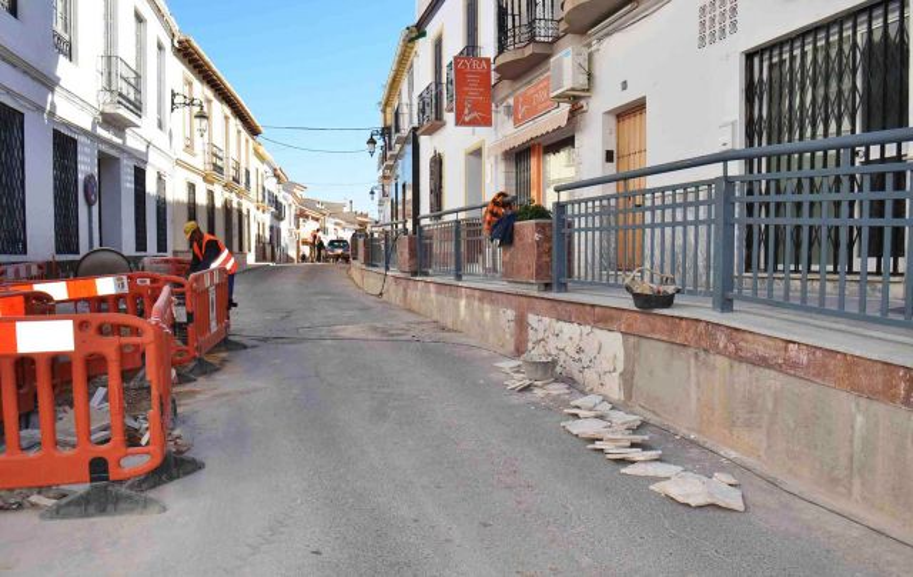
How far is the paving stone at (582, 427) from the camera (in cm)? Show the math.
Opposite edges: (562, 427), (610, 424)
True span ≈ 31.7 cm
Apparent span = sqrt((610 - 562)^2 + (427 - 424)^2) = 48 px
Focal length ≈ 700 px
Distance from the camera = focal length * true span / apparent span = 700 * 31.7 / 48 = 462.3 cm
